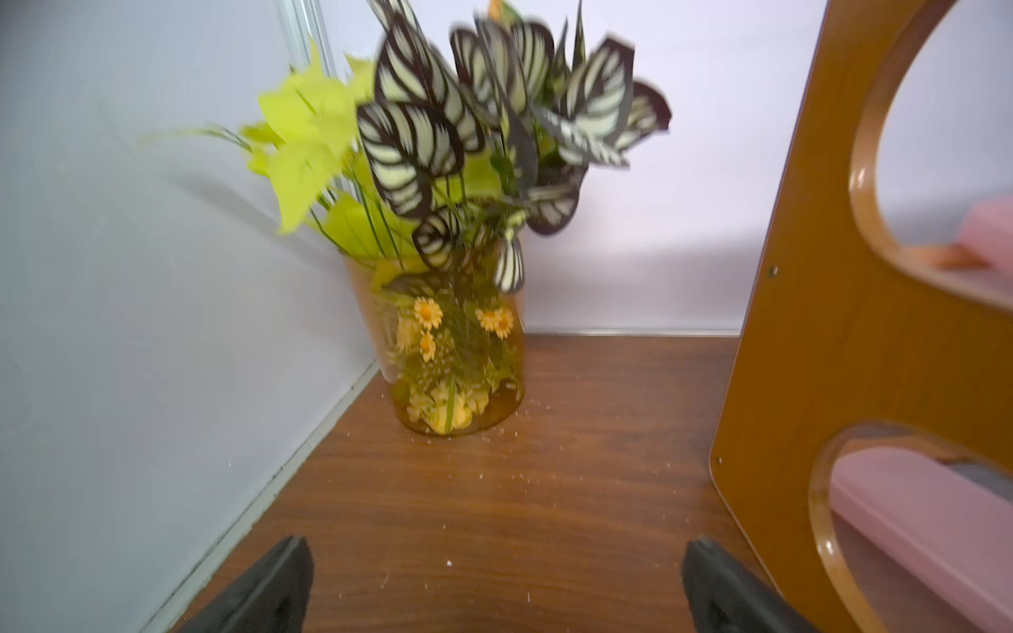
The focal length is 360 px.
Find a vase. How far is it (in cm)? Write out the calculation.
Location: (445, 326)
Endpoints: (433, 271), (443, 435)
Apparent size = √((443 - 433)² + (435 - 271)²) = 164 px
True size ≈ 14.8 cm
Distance from the camera = focal length × true size / apparent size = 360 × 14.8 / 164 = 32.5 cm
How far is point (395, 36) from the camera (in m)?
0.156
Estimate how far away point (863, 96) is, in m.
0.137
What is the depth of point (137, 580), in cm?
23.7
